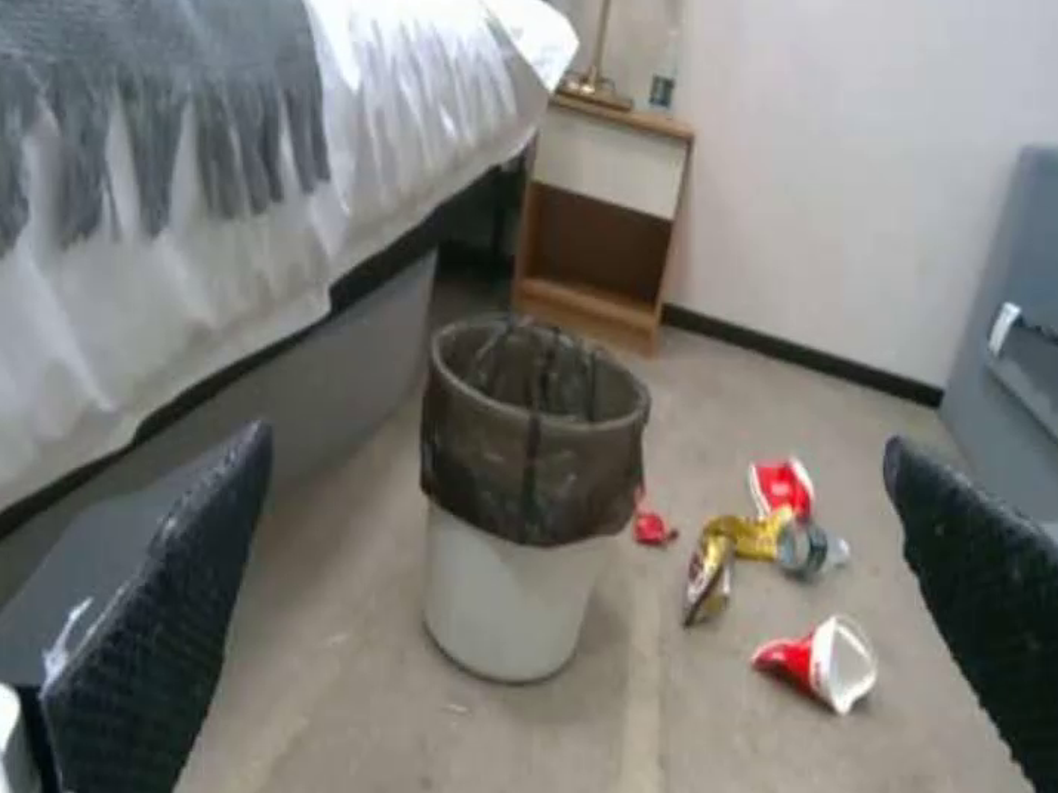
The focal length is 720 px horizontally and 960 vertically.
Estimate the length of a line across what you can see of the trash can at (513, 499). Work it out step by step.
Actual size ~ 22.9 cm
Opposite edges: (424, 490), (632, 512)
Apparent size = sqrt((632 - 424)**2 + (512 - 490)**2) = 209 px
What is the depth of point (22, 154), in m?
0.44
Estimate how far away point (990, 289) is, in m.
1.79
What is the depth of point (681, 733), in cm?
81.7
